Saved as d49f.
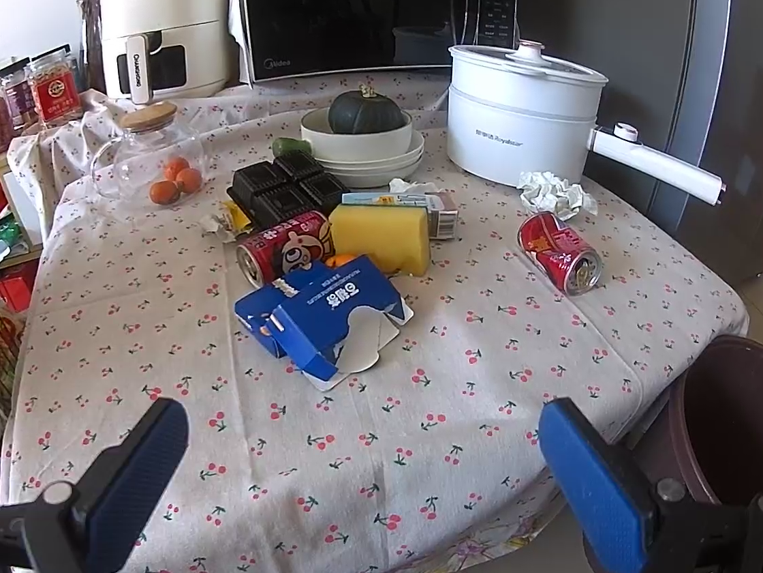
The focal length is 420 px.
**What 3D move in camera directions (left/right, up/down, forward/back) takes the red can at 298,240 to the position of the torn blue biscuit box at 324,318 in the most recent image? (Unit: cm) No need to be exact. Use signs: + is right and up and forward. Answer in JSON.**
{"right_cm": 3, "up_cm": -6, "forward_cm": -7}

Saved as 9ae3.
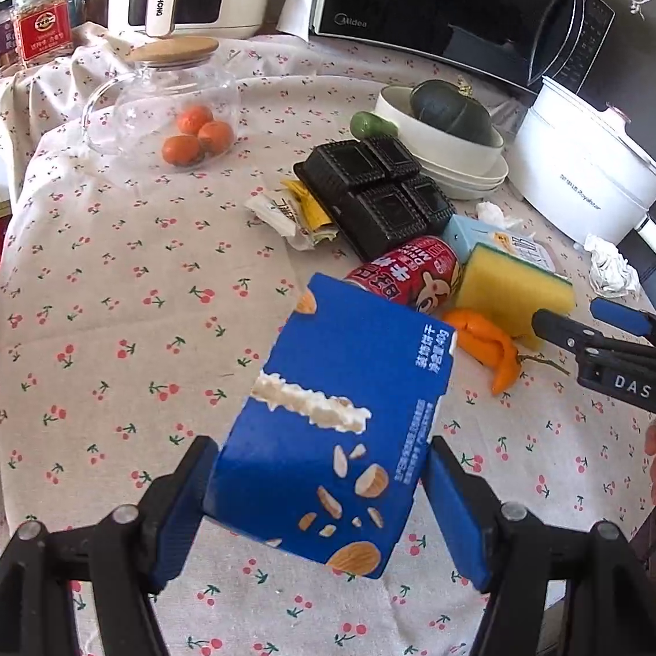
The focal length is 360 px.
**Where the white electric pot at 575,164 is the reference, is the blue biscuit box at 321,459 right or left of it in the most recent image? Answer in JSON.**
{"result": "left"}

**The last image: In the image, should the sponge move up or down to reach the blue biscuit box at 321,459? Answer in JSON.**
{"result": "down"}

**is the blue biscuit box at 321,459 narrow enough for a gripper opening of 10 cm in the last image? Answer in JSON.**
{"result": true}

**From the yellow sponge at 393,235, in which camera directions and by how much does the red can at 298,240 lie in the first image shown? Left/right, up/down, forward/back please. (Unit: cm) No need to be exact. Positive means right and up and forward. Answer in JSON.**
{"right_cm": -9, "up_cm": 0, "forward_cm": 1}

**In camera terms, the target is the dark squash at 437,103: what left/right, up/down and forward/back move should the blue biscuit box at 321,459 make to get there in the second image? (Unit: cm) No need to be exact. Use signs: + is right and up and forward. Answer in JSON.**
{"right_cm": 12, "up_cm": 29, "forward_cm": 19}

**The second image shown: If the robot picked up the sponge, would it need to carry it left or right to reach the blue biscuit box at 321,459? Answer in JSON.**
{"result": "left"}

